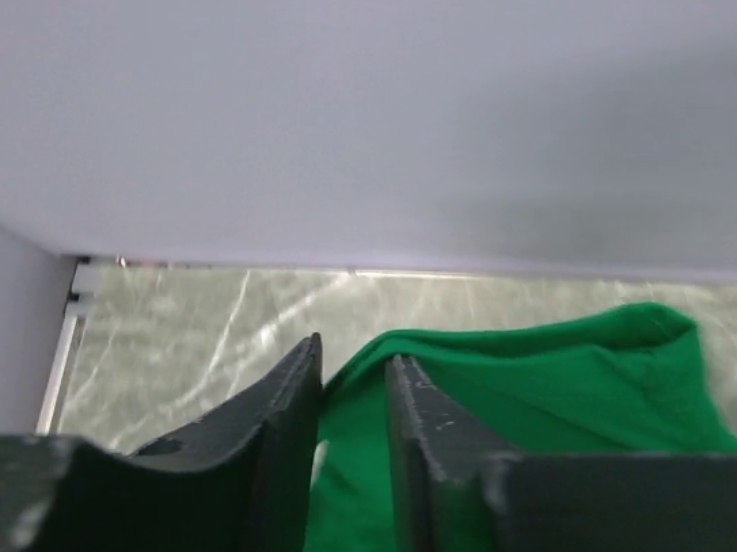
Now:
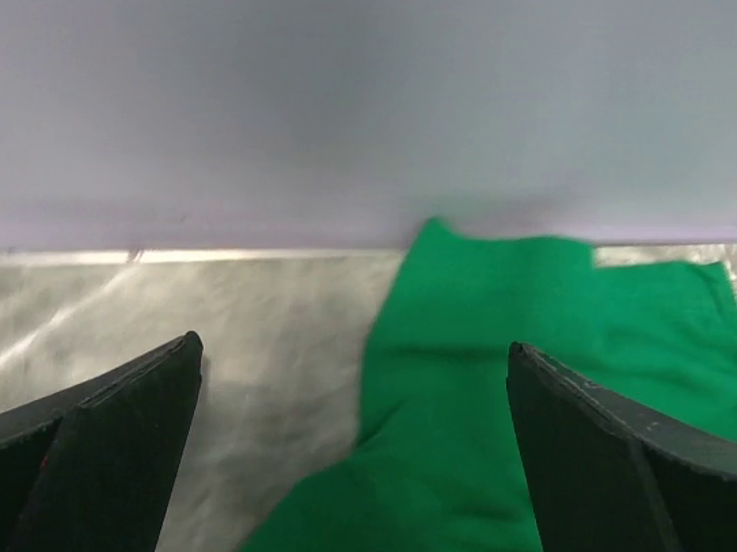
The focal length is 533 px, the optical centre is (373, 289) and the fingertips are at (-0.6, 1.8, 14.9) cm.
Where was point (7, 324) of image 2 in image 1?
[286, 301]
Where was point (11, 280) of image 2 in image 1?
[291, 279]
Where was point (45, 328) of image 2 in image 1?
[302, 304]
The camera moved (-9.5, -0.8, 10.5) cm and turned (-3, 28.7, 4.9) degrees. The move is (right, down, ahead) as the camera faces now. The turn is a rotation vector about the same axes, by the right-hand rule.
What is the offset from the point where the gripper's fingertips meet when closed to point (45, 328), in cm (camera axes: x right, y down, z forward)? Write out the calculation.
Same point in image 1: (302, 304)
Lens distortion: small
With the camera's turn undone = (302, 304) rotated by (3, -28.7, -4.9) degrees = (-17, 297)
Shift in x = -17 - 45 = -62 px
Pixels from centre = -17 - 373 = -390 px
Depth = (focal length * move right - pixels from centre * move ahead) / shift = (533 * (-9.5) - (-390) * 10.5) / (-62) = (-5063.5 - (-4095)) / (-62) = -968.5 / (-62) = 15.6 cm
Right of the camera: about -9.8 cm
Down from the camera: about 1.2 cm
From the fingertips = (right, down, depth) - fingertips = (-9.8, 1.2, 15.6) - (-0.6, 1.8, 14.9) = (-9.2, -0.6, 0.7) cm
Between the fingers? no
